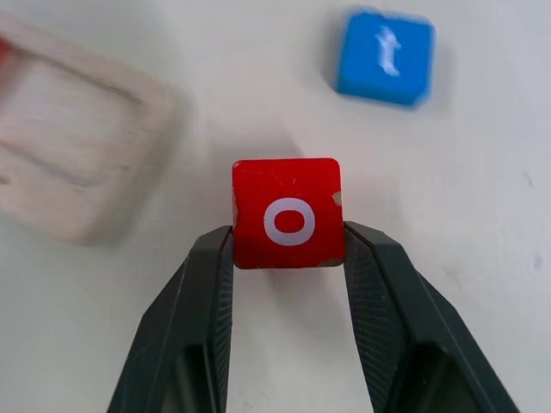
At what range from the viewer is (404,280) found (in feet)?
0.22

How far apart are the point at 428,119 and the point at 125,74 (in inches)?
4.34

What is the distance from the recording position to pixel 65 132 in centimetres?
11.6

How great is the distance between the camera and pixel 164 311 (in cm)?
6.4

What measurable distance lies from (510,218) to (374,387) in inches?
3.28

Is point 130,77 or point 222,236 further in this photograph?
point 130,77

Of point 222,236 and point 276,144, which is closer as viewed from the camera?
point 222,236

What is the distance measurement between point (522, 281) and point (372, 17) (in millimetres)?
104

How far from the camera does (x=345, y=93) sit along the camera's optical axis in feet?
0.40

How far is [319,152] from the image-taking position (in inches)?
4.72

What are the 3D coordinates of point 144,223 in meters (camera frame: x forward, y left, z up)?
(0.112, 0.042, -0.006)

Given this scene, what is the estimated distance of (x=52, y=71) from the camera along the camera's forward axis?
121 mm

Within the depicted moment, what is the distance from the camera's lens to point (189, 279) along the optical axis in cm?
6.9

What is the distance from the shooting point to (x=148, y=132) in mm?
117

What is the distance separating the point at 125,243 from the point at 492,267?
12.3 centimetres

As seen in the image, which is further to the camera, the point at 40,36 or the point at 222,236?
the point at 40,36

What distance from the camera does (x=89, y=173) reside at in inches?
4.46

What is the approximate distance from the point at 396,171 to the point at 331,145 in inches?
0.96

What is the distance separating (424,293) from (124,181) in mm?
96

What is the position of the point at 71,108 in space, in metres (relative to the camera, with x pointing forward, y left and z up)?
(0.118, 0.070, 0.034)

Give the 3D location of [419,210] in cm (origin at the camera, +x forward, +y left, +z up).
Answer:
(11.6, -5.1, -0.1)
